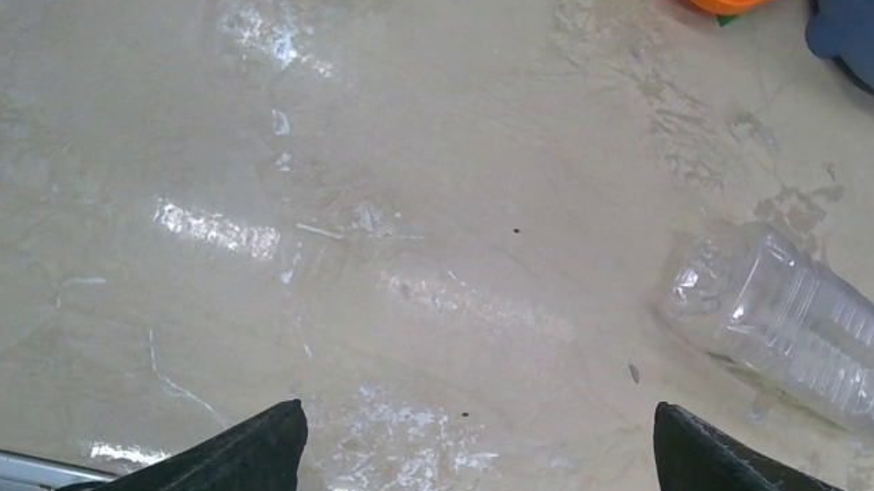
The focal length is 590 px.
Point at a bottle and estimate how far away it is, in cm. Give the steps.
Pixel: (762, 307)
Edge pixels: (777, 391), (849, 284)
Size in pixels = sqrt((849 - 777)**2 + (391 - 284)**2) = 129 px
Physical size ~ 8.2 cm
Distance from the camera = focal length * physical size / size in pixels = 590 * 8.2 / 129 = 37.5 cm
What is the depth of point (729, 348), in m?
0.373
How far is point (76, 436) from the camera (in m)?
0.305
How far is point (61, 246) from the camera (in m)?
0.302
